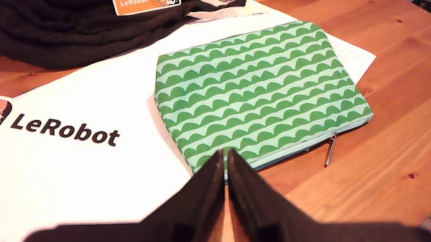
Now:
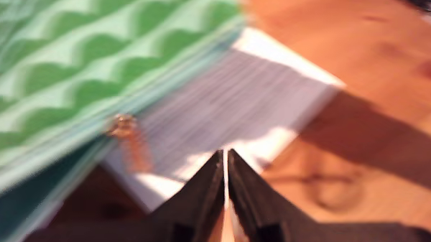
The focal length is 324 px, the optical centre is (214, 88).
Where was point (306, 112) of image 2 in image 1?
[362, 85]
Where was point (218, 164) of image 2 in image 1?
on the gripper
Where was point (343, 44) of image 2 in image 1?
[381, 39]
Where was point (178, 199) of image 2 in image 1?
on the gripper
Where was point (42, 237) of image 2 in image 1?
on the gripper
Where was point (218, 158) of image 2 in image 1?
on the gripper
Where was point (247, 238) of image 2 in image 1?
on the gripper
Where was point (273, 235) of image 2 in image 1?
on the gripper
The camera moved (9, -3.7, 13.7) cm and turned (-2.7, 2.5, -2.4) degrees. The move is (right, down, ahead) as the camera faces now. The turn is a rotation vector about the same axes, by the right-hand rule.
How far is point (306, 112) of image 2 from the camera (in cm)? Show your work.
In image 1: (362, 85)
Lens distortion: small
With the camera's turn undone = (362, 85) rotated by (2.7, -2.5, 2.4) degrees = (346, 76)
Shift in x = 346 - 306 = 40 px
Pixels from centre = 346 - 214 = 132 px
Depth = (focal length * move right - pixels from centre * move ahead) / shift = (324 * 9 - 132 * 13.7) / 40 = (2916 - 1808.4) / 40 = 1107.6 / 40 = 27.7 cm
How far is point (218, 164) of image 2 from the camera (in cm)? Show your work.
In image 1: it moves with the camera, so can't triangulate
Depth by eye: about 11.4 cm
